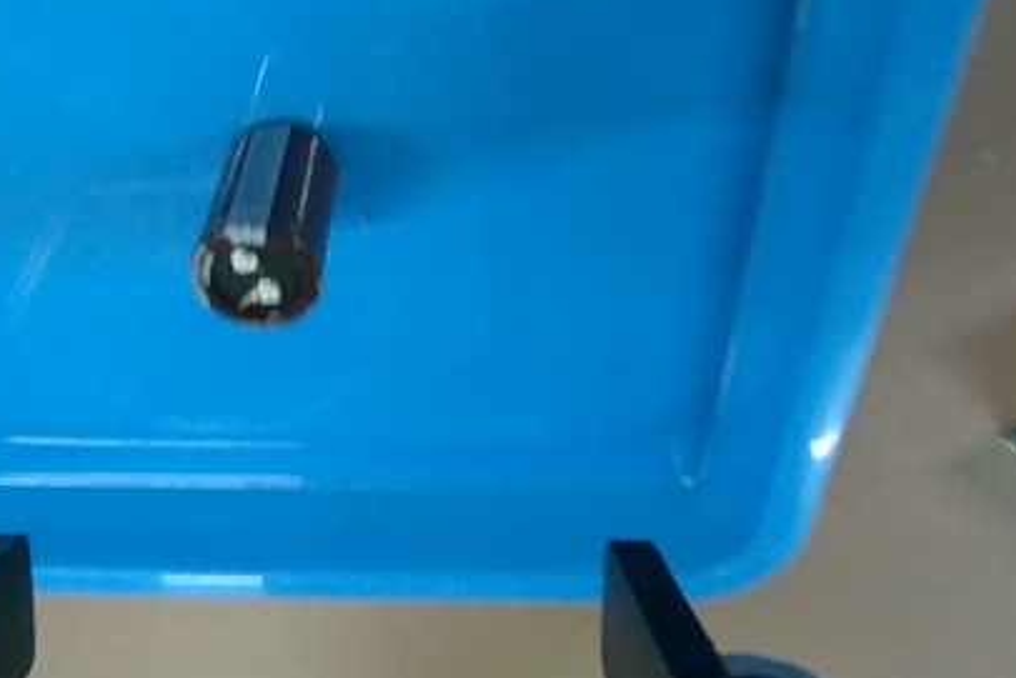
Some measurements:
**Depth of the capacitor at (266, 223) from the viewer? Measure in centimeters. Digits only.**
21.2

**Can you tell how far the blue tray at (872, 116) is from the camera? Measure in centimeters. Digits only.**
21.4

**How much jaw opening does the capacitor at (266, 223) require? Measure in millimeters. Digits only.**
28

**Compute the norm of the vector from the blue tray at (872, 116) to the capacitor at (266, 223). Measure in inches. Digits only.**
5.4

